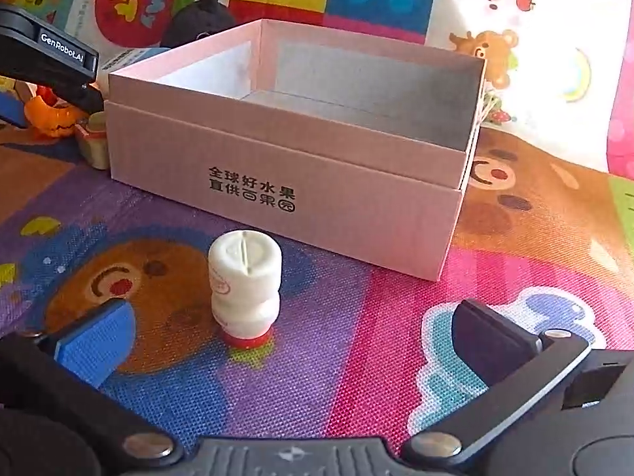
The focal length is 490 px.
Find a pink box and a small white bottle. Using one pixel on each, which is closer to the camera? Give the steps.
Pink box: at (286, 164), depth ≈ 23.0 cm
Small white bottle: at (245, 288), depth ≈ 16.6 cm
Depths: 16.6 < 23.0
Closer: small white bottle
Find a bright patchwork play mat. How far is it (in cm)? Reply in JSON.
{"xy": [547, 19], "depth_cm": 40.0}
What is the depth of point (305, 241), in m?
0.245
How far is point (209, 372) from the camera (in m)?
0.175
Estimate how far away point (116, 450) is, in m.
0.054
